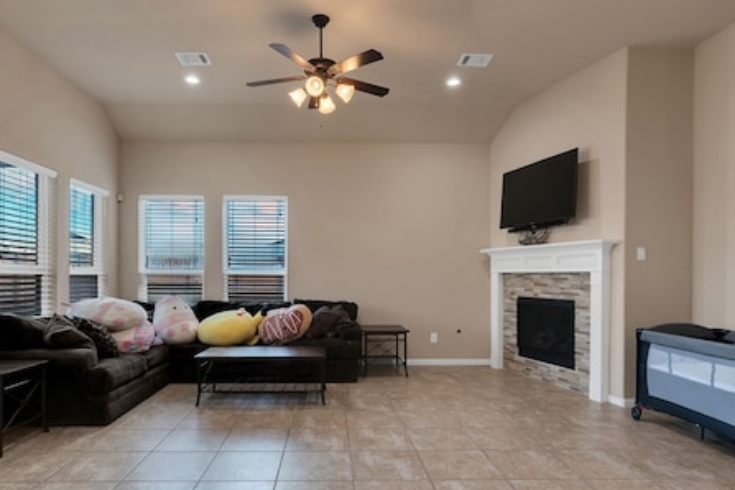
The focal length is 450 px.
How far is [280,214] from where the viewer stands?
6.10m

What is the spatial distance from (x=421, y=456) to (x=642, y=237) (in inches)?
115

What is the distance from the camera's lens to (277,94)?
5.28 meters

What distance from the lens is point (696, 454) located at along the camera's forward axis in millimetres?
3077

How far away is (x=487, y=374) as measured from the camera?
5470 millimetres

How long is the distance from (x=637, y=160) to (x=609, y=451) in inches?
103

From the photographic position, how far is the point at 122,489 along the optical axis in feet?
7.57

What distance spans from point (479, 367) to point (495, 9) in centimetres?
408

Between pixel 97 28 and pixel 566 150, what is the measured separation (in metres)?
4.59

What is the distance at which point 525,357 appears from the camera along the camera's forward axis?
5.43 metres

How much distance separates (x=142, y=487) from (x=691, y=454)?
351 centimetres

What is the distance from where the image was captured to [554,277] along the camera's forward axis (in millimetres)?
5077

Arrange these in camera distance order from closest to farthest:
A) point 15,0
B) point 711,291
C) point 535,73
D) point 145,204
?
point 15,0
point 711,291
point 535,73
point 145,204

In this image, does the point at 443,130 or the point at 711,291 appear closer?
the point at 711,291

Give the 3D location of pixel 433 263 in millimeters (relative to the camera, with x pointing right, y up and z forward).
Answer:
(870, -278, 6152)

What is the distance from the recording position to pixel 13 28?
3.71 meters

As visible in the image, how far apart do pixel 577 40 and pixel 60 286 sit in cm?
553

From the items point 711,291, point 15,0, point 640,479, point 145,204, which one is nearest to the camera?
point 640,479

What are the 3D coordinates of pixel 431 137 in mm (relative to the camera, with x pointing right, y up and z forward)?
(828, 1407, 6175)

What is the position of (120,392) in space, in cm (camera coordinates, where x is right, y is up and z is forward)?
(-209, -125, 357)

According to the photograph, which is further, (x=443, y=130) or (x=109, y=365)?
(x=443, y=130)

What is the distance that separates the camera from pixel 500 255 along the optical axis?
5861mm

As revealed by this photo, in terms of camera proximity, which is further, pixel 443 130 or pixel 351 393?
pixel 443 130
